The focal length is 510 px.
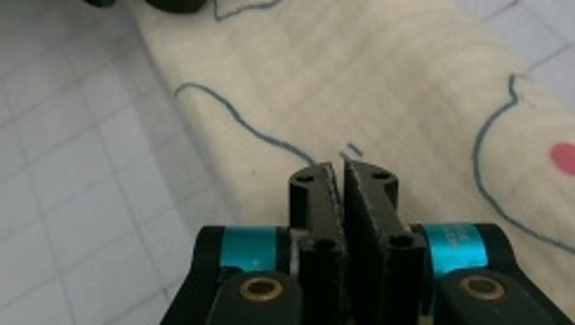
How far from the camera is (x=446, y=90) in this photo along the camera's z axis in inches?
4.29

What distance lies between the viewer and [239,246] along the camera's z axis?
0.077m

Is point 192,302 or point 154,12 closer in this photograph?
point 192,302

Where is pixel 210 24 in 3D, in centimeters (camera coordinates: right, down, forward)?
(-2.2, -4.0, 15.1)

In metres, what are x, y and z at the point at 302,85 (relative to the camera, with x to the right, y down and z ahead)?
(0.003, -0.017, 0.119)

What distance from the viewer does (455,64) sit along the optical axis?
0.111 meters

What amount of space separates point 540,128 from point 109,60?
128 mm

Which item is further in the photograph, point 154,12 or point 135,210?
point 154,12

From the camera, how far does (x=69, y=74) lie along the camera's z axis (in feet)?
0.546

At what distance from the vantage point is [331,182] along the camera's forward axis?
9.4cm

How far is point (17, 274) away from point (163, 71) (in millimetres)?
69

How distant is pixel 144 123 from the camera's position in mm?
149

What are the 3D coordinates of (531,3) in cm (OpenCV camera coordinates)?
(6.5, -4.2, 13.8)

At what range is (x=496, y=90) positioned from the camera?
105 millimetres

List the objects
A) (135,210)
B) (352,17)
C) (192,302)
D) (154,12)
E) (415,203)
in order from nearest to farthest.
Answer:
(192,302)
(415,203)
(352,17)
(135,210)
(154,12)

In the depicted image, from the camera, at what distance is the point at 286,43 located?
12.8 centimetres

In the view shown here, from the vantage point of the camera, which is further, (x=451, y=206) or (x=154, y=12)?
(x=154, y=12)

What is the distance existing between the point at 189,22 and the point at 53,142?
0.055m

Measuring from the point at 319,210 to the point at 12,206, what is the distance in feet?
0.346

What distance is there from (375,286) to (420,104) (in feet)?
0.136

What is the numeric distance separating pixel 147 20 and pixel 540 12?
0.111 meters

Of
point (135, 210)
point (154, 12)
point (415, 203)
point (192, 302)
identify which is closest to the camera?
point (192, 302)

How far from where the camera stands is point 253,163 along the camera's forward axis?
11.3cm
